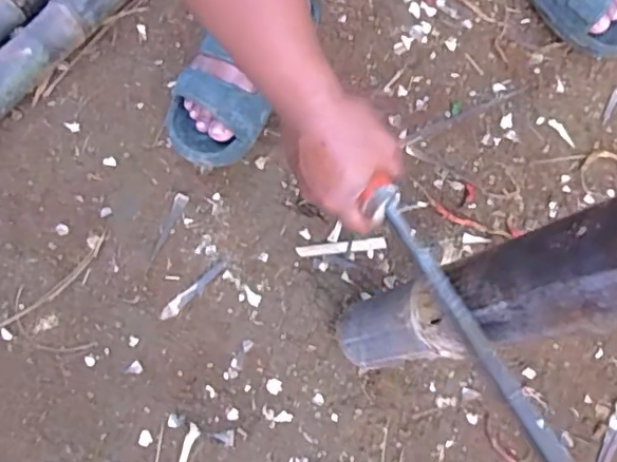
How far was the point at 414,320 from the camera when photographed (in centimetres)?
52.2

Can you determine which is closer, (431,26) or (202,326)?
(202,326)

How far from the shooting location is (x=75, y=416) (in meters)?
0.677

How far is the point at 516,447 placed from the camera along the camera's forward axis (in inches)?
27.69

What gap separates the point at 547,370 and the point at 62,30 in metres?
0.701

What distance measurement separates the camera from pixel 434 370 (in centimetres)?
70.8

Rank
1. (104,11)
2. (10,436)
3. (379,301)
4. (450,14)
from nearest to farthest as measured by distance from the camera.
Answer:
(379,301), (10,436), (104,11), (450,14)

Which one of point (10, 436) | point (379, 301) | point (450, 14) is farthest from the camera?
point (450, 14)

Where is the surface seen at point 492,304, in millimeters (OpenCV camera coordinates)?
(126, 50, 424)

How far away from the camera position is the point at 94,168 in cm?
74.2

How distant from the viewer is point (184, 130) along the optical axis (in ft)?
2.355

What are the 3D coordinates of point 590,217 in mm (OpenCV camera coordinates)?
(159, -7, 353)

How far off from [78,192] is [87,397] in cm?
24.3

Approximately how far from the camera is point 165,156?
754 millimetres

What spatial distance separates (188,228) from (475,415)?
400mm

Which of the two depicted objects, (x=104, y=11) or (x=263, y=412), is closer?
(x=263, y=412)

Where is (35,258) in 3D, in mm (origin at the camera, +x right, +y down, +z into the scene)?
(-325, 33, 713)

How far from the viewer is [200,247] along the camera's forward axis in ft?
2.398

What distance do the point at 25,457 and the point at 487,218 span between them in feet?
2.002

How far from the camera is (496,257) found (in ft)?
1.408

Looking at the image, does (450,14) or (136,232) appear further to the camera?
(450,14)

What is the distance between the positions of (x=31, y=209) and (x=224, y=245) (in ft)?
0.783

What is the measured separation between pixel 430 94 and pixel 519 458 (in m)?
0.458
